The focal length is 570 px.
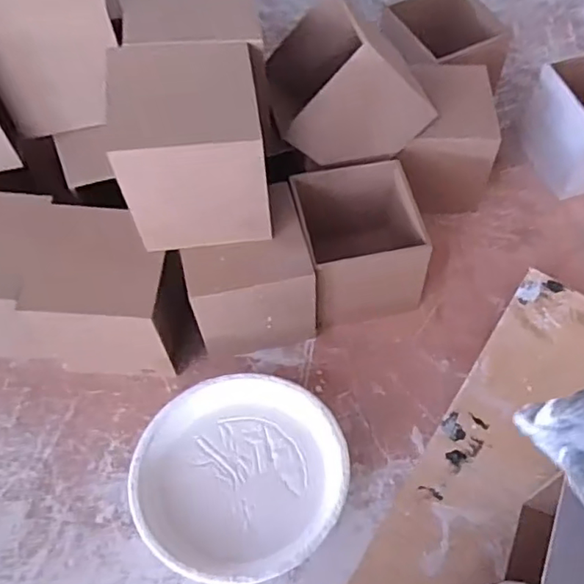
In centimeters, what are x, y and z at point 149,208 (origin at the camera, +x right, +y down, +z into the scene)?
(-10.9, -6.2, 47.9)

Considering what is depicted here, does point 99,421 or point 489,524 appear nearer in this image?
point 489,524

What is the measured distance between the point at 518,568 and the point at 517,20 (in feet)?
2.569

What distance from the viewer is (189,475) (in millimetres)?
484

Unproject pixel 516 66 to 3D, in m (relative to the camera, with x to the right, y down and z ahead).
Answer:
(0.315, -0.311, 0.810)

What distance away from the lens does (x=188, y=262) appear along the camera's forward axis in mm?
516

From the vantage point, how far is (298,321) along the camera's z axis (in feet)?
1.827

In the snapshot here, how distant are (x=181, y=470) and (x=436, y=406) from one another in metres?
0.247

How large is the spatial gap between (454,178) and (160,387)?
372mm

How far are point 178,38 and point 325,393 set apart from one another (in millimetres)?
331

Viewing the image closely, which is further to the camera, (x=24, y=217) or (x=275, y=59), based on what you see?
(x=275, y=59)

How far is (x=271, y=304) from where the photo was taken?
1.748 feet

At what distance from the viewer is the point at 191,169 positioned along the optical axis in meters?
0.468

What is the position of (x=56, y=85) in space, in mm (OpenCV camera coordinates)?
(-198, -173, 550)

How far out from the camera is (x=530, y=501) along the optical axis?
18.74 inches

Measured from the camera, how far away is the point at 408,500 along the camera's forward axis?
0.491m

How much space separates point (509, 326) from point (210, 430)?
0.321 metres

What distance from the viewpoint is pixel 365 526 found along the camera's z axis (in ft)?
1.586

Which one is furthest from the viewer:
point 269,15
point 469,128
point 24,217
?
point 269,15

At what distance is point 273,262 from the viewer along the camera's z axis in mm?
516

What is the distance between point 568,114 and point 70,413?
0.602m

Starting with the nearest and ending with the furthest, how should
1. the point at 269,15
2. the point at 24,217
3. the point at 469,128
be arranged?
the point at 24,217
the point at 469,128
the point at 269,15

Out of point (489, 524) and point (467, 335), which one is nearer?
point (489, 524)
